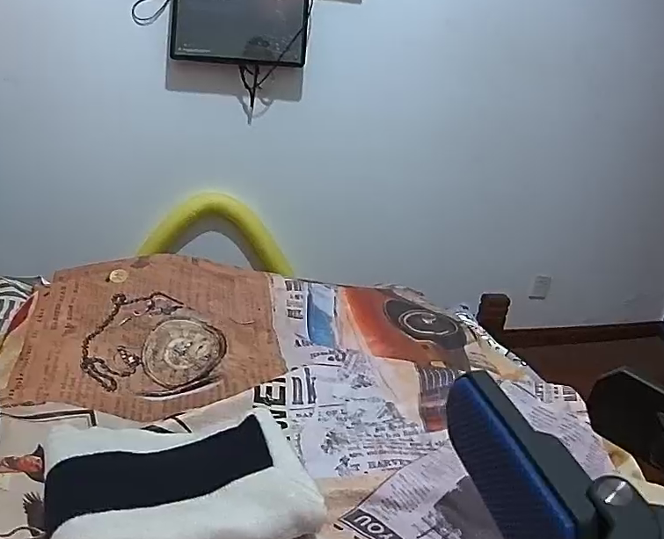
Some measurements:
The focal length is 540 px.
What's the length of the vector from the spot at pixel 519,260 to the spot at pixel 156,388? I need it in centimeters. 161.5
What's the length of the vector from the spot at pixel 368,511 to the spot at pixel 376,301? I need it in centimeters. 55.6
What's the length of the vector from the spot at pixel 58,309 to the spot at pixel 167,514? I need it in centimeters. 56.2
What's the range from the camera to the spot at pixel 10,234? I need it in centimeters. 155.1
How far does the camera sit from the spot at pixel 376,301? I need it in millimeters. 1013
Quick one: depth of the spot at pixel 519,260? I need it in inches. 78.9
